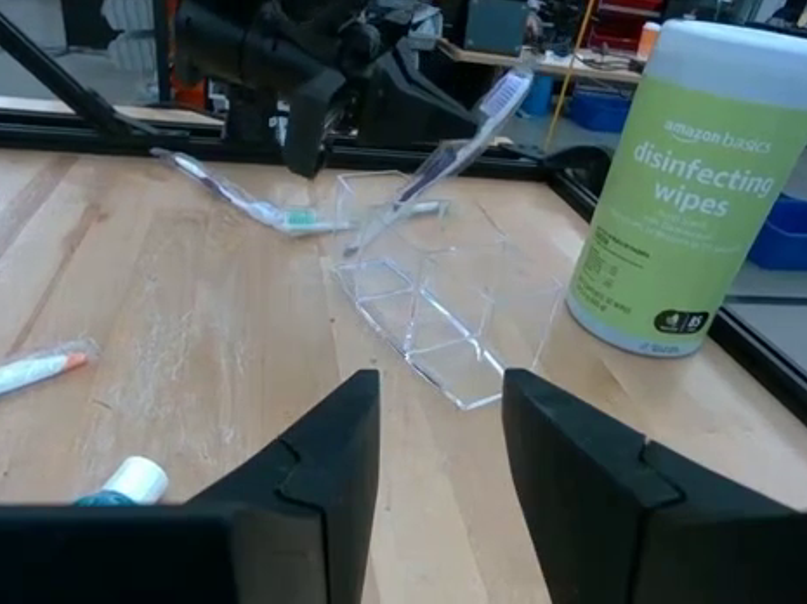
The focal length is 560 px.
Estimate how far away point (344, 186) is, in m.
0.602
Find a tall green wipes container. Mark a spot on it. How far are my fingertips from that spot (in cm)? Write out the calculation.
Where the fingertips would meet: pixel (440, 389), depth ≈ 10.9 cm
Tall green wipes container: pixel (736, 91), depth ≈ 30.9 cm
Forward = object depth - fingertip depth = 30.9 - 10.9 = 20.0 cm
Right of the fingertips ≈ 18.5 cm
Down from the fingertips ≈ -13.2 cm
Total distance = √(forward² + right² + down²) = √(20.0² + 18.5² + (-13.2)²) = 30.3 cm
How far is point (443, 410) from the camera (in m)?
0.330
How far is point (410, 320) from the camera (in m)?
0.408
